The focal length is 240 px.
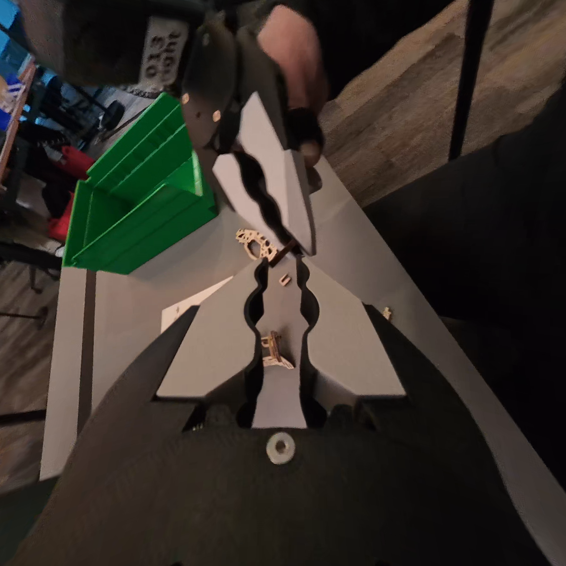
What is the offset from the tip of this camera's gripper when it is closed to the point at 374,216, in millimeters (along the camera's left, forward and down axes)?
(-135, 198, -82)

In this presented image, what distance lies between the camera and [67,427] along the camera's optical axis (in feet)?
1.525

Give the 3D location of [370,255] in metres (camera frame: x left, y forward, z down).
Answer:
(-0.095, 0.256, -0.030)

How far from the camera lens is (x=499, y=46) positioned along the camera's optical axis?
90.2 centimetres

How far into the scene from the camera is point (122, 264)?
0.461 metres

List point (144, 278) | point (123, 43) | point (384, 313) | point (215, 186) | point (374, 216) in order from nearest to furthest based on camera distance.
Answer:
1. point (123, 43)
2. point (215, 186)
3. point (384, 313)
4. point (374, 216)
5. point (144, 278)

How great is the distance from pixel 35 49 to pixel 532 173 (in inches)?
14.08

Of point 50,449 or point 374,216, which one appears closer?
point 374,216

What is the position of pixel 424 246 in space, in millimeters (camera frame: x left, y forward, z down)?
(-173, 290, -45)

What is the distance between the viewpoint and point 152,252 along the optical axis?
44.9 cm

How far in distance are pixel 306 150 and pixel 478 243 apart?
0.209 meters

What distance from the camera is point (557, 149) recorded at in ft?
0.600

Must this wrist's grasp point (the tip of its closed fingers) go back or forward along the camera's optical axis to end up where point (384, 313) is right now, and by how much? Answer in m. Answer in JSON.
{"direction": "forward", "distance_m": 0.078}

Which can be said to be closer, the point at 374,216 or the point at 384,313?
the point at 384,313

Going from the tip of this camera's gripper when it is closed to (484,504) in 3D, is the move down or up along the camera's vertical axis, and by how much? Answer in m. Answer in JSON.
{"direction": "down", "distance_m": 0.057}

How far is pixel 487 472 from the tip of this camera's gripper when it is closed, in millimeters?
124

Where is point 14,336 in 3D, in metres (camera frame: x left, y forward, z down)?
(3.118, 2.762, 0.622)

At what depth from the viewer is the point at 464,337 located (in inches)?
10.63

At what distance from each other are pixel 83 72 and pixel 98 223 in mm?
466

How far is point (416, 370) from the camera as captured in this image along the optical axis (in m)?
0.069

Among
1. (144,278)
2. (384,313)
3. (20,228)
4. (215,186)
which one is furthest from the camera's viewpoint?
(20,228)

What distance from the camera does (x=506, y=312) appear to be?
23.1 cm

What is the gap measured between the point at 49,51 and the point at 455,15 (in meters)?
1.634

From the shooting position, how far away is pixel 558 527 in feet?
0.494

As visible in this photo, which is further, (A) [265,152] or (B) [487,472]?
(A) [265,152]

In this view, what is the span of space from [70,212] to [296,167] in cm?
290.3

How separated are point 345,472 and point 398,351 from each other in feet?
0.134
